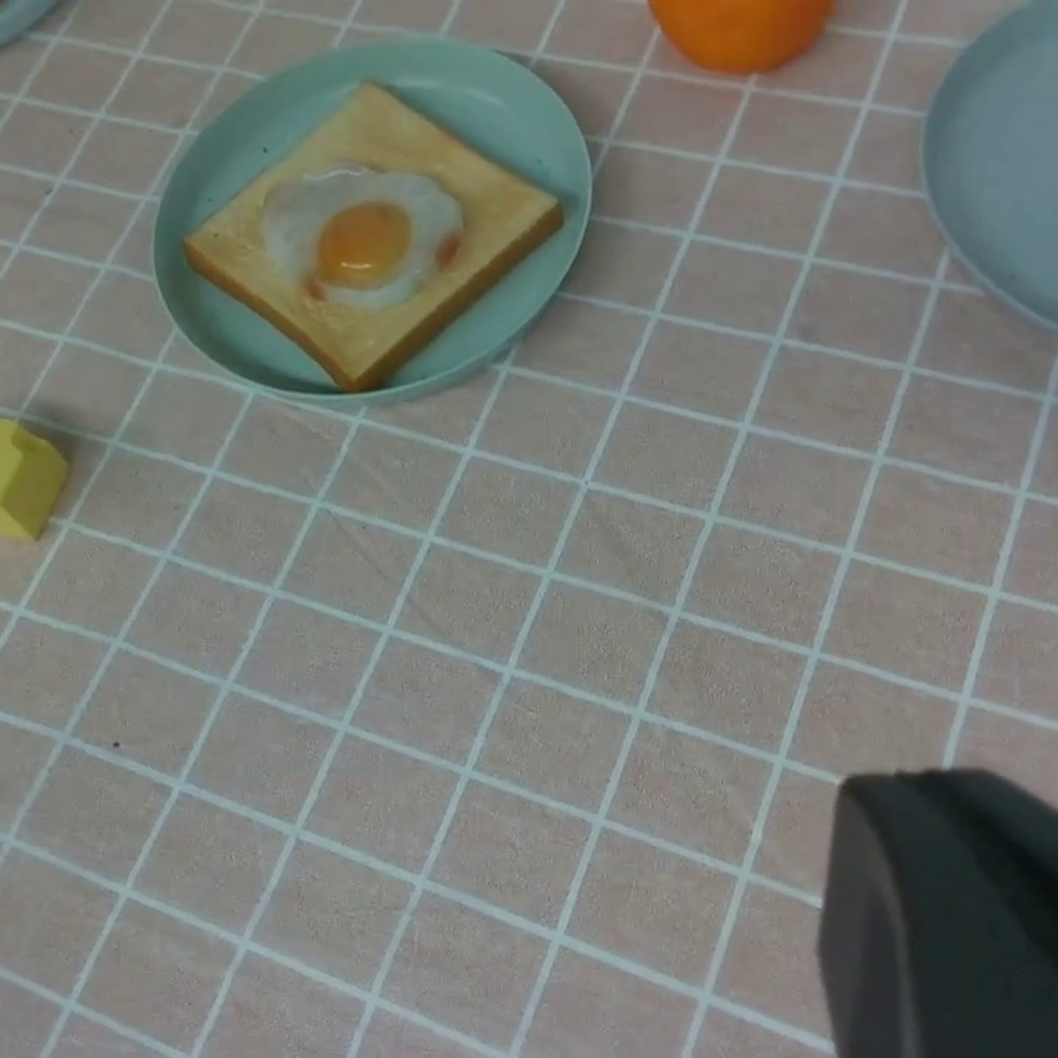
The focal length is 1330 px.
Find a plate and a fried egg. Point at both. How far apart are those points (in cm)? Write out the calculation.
Plate: pixel (465, 85), depth ≈ 59.7 cm
Fried egg: pixel (360, 225), depth ≈ 54.7 cm
Offset in the image plane ≈ 8.7 cm
Depth offset = 59.7 - 54.7 = 5.0 cm
Distance = sqrt(offset in the image plane^2 + depth offset^2) = sqrt(8.7^2 + 5.0^2) = 10.0 cm
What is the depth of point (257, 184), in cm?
58.2
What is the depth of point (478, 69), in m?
0.591
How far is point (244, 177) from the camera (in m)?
0.600
